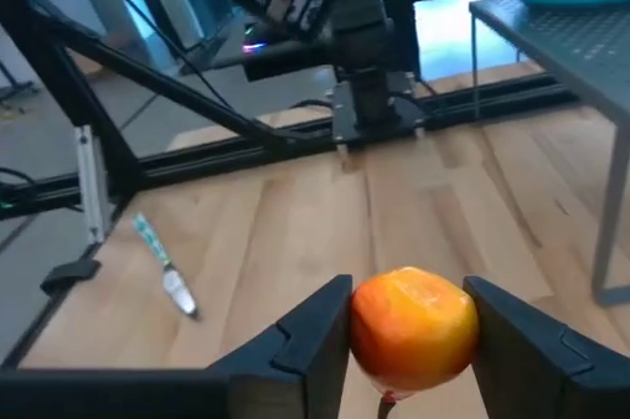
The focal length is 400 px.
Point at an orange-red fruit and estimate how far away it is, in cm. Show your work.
Pixel: (412, 311)
Edges: (351, 330), (478, 330)
Size in pixels = 478 - 351 = 127 px
Actual size ≈ 2.8 cm
Distance = focal length · actual size / size in pixels = 400 · 2.8 / 127 = 8.8 cm
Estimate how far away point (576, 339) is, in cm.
6.9
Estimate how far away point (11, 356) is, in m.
0.366
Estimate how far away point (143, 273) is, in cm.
42.6
